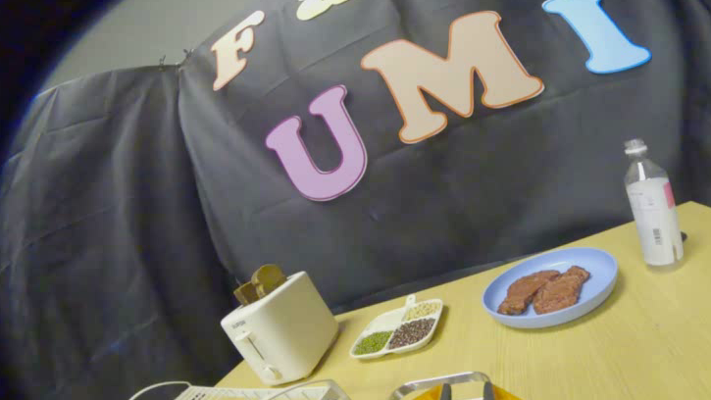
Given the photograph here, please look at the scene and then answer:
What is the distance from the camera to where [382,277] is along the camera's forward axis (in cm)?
83.8

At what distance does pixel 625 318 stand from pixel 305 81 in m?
0.955

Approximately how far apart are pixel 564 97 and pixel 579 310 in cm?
53.9

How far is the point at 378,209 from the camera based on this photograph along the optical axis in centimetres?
81.7

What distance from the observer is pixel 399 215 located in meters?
0.792

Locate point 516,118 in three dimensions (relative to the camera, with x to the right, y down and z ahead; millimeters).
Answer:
(329, -222, 625)

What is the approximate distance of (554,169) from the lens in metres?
0.594

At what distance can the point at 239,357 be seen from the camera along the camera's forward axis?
92.9 cm

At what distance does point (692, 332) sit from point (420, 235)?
0.647 m

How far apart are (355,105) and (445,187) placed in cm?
34.2

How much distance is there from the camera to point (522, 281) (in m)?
0.421

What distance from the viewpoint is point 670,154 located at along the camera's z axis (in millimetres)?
432

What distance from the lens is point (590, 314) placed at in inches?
10.86

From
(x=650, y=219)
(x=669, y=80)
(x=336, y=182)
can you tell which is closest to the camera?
(x=650, y=219)

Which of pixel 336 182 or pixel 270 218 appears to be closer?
pixel 336 182

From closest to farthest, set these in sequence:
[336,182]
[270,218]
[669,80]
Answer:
1. [669,80]
2. [336,182]
3. [270,218]

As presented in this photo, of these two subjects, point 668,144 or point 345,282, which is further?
point 345,282

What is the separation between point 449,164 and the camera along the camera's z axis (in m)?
0.715

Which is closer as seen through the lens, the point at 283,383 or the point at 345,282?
the point at 283,383

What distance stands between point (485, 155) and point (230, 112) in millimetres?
862

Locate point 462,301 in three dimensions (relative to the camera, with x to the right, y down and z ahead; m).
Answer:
(0.182, 0.203, 0.510)

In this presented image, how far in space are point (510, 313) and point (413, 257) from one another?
0.434m

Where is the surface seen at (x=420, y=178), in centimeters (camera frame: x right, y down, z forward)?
(15.0, -5.8, 75.3)
